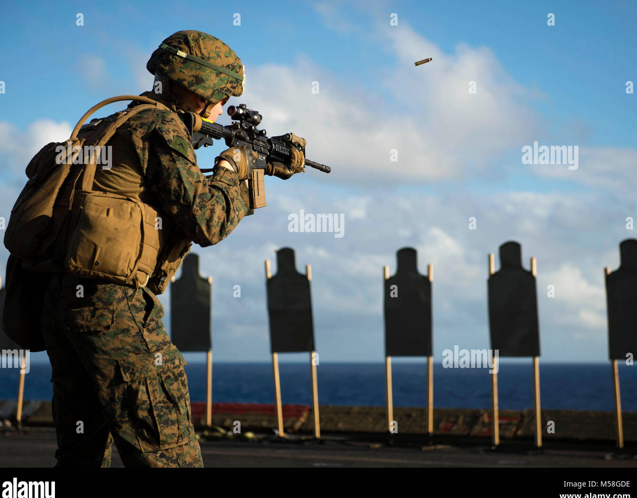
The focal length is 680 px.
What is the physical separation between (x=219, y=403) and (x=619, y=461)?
6.64m

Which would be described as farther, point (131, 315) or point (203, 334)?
point (203, 334)

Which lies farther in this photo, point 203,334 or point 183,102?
point 203,334

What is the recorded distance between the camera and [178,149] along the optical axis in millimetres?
2547

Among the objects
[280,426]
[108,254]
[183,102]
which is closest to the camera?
[108,254]

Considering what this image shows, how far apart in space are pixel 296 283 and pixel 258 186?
25.0 feet

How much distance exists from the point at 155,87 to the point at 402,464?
587 centimetres

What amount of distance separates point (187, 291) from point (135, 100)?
9143 millimetres

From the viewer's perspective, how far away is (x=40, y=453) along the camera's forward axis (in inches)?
330

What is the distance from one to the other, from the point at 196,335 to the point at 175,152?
30.4 feet

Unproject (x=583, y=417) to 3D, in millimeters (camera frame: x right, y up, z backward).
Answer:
(3746, -2386, -9602)

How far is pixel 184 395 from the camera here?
255 centimetres

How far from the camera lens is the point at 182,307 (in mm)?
11657

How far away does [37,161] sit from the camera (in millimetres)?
2672

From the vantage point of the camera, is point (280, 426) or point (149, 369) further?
point (280, 426)

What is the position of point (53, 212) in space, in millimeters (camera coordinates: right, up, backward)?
(-987, 137, -2528)

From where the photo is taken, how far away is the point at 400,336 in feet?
33.8

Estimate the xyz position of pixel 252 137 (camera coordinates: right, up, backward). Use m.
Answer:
(-0.34, 0.58, -3.52)

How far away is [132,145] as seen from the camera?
8.34 ft

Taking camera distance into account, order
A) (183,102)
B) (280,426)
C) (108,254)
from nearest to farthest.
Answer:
(108,254) → (183,102) → (280,426)

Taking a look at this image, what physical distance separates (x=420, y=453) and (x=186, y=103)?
6.77 metres

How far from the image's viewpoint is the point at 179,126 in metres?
2.67

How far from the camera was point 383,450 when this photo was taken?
8897 mm
